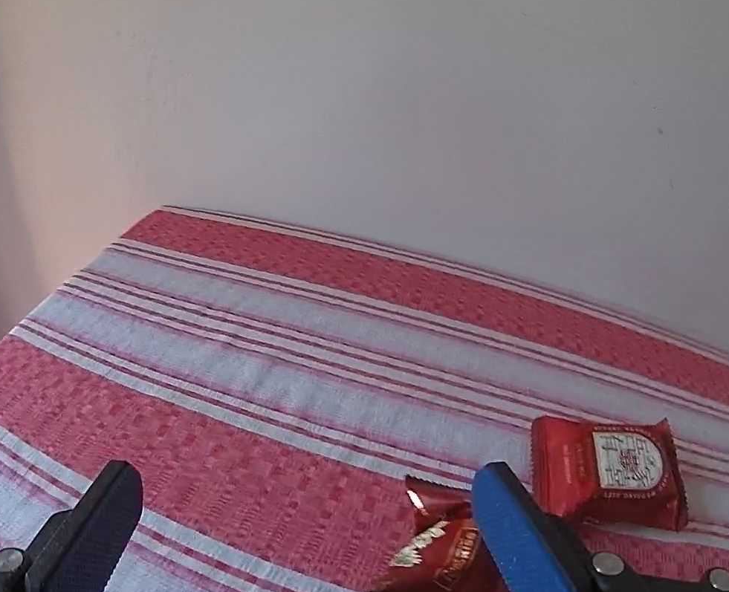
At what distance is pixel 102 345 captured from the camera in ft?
0.748

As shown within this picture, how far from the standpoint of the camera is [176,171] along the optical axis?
0.361m

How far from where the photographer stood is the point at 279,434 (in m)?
0.198

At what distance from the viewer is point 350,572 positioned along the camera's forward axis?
0.149 metres

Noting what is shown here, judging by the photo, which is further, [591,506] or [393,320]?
[393,320]

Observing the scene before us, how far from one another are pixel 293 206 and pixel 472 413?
21.7 cm

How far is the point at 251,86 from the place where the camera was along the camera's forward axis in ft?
1.007

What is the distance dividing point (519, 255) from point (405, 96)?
0.142 metres

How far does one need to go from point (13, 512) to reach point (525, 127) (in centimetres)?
36.0

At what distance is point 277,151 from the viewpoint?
334mm

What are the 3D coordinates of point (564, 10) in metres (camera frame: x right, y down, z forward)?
(0.132, -0.181, 0.230)

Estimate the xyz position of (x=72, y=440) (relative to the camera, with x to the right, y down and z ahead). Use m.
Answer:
(-0.134, 0.066, 0.174)

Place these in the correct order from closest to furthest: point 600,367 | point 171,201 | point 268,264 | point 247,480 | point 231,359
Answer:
point 247,480
point 231,359
point 600,367
point 268,264
point 171,201

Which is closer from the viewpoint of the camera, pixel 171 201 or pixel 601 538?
pixel 601 538

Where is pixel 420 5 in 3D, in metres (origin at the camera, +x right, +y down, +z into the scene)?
(0.042, -0.187, 0.252)

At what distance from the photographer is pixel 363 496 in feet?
0.583

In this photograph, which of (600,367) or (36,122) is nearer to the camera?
(600,367)

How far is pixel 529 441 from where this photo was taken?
0.698 ft

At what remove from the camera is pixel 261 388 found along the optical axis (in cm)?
22.0

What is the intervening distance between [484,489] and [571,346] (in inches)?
8.42

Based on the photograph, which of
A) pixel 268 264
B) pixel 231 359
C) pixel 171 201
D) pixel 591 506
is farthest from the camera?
pixel 171 201

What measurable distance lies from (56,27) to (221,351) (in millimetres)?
341

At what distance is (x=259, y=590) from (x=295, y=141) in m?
0.291
